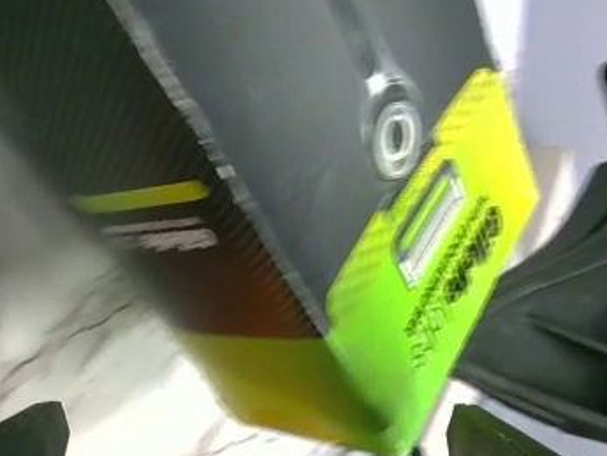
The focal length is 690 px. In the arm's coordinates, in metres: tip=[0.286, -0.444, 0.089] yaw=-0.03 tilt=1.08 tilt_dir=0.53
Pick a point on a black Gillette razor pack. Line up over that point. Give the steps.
Black Gillette razor pack: at (257, 88)
Where the gripper would land: (38, 352)
Error right in the image: about -0.002 m
Error up in the image: about 0.068 m
Image right, in the arm's axes = (cos(yaw), sin(yaw)) = (cos(-0.03), sin(-0.03)) = (1.000, -0.030)
Image up, in the arm's axes = (-sin(yaw), cos(yaw)) = (0.030, 1.000)
Move = error right * image right + error up * image up = -0.002 * (1.000, -0.030) + 0.068 * (0.030, 1.000) = (0.000, 0.068) m
Target = tip + move = (0.286, -0.444) + (0.000, 0.068) = (0.286, -0.376) m
Length of the move = sqrt(0.000^2 + 0.068^2) = 0.068 m
Lined up before moving (within 0.02 m)? 0.068 >= 0.02, so no
